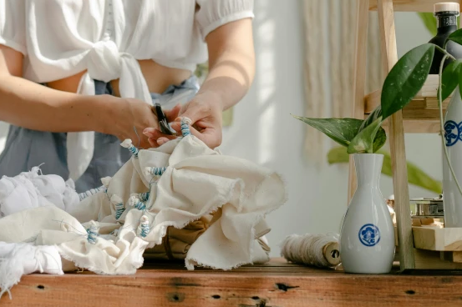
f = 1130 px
Not the pixel distance, the real one: how far is the twine spool located at (312, 249) from the fabric bundle with blue string located at (129, 213)? Round it.
Answer:
around 1 ft
